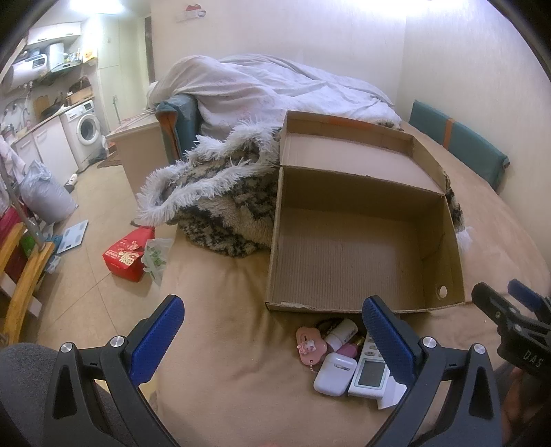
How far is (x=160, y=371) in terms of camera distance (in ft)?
0.68

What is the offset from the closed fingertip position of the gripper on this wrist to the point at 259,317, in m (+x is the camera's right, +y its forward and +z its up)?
(-0.020, 0.146, -0.080)

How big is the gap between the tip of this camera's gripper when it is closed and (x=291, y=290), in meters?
0.18

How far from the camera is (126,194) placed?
4.258ft

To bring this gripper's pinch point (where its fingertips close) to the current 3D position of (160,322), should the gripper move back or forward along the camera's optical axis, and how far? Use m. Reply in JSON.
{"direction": "back", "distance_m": 0.052}

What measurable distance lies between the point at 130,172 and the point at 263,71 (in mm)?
967

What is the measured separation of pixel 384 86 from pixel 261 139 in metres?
1.78

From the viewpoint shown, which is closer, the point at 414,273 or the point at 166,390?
the point at 166,390

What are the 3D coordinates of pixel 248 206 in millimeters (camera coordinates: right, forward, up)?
(-39, 331, 43)

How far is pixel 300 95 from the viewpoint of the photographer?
91.5 cm

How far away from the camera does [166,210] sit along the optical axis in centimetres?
34.2

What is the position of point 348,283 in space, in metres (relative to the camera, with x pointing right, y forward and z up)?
(0.117, 0.309, -0.077)

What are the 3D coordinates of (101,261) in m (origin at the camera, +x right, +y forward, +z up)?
(-0.929, 0.863, -0.150)

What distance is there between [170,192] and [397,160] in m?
0.45

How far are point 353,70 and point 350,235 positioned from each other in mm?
1697

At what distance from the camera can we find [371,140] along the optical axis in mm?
387

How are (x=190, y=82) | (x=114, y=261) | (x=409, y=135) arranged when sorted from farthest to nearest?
(x=114, y=261), (x=190, y=82), (x=409, y=135)

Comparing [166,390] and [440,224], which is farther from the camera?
[440,224]

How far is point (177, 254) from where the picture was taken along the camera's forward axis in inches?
13.98

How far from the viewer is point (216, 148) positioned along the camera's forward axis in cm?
37.7

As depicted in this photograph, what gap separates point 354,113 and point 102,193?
6.385 ft

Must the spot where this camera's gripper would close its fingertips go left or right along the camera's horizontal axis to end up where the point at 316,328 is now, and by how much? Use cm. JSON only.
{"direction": "right", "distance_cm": 5.8}

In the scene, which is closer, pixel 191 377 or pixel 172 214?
pixel 191 377

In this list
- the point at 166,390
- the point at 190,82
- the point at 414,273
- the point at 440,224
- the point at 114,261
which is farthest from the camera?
the point at 114,261

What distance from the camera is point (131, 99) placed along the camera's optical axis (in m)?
2.08

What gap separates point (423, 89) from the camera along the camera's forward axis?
1.06m

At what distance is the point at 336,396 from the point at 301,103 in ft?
3.40
